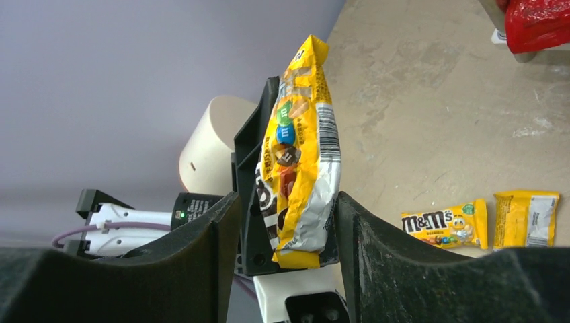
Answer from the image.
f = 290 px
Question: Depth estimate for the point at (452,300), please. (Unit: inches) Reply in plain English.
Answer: From the viewpoint of this photo, the point at (452,300) is 1.7 in away.

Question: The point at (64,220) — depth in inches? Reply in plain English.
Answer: In this image, the depth of the point at (64,220) is roughly 27.5 in.

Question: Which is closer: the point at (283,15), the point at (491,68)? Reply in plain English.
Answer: Checking the point at (283,15) against the point at (491,68), the one with less depth is the point at (491,68).

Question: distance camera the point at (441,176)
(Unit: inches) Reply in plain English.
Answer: Seen from the camera, the point at (441,176) lies at a depth of 17.8 in.

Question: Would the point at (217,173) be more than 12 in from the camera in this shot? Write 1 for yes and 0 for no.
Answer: 1

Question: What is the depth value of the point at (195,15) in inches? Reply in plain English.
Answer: The depth of the point at (195,15) is 25.8 in.

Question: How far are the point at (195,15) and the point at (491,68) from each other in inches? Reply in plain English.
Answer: The point at (491,68) lies at a distance from the point at (195,15) of about 23.4 in.

